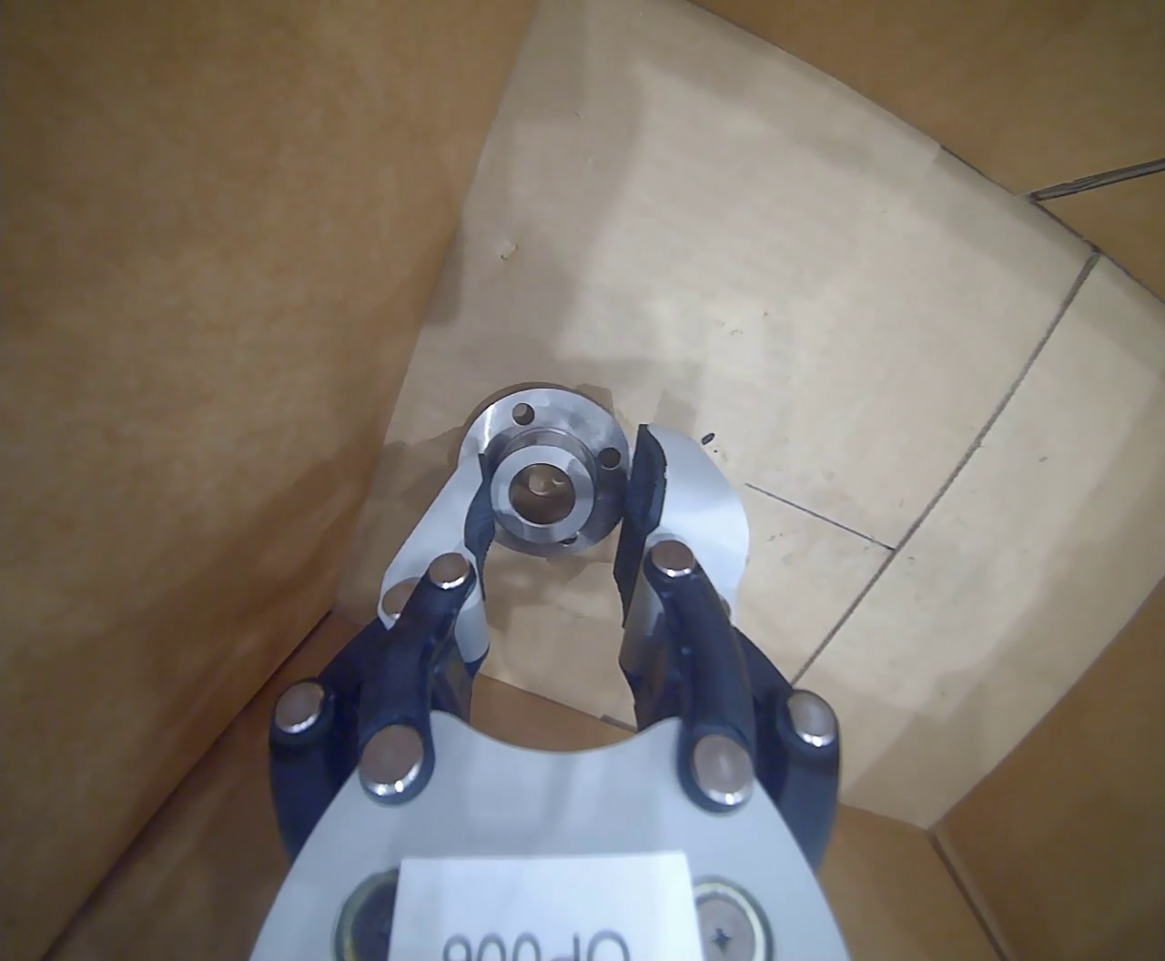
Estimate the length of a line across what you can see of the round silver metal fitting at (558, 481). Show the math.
Real size: about 5.5 cm
Edges: (516, 388), (587, 546)
Apparent size = sqrt((587 - 516)^2 + (546 - 388)^2) = 173 px
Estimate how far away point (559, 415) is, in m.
0.14
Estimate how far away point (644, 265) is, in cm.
13.9
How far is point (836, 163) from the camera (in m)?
0.13
